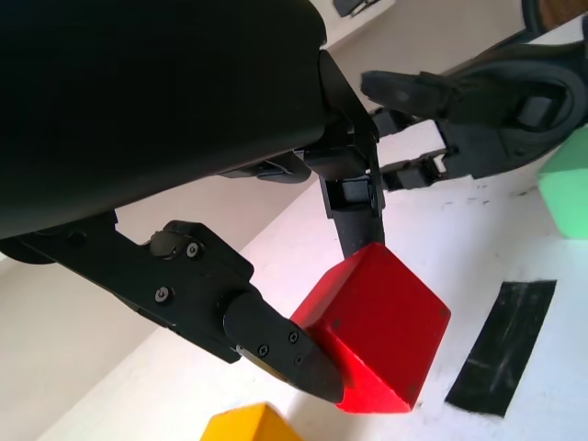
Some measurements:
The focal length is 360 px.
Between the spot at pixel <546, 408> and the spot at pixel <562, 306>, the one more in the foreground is the spot at pixel <546, 408>.
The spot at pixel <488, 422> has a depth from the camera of 0.152 m.
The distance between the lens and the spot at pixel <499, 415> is 0.151 m.
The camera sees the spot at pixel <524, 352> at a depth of 0.167 m.
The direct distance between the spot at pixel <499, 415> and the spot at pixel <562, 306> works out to 0.064 m.
